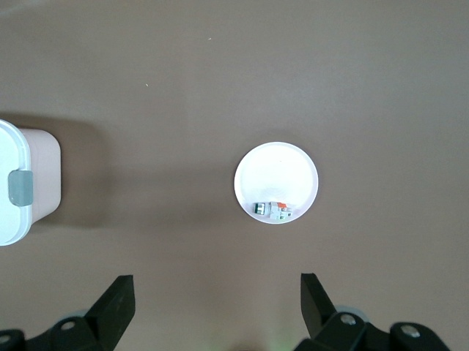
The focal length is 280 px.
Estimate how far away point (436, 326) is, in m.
0.69
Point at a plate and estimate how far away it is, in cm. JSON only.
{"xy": [277, 172], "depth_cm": 63.2}
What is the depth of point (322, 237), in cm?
65.9
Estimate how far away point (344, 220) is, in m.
0.65
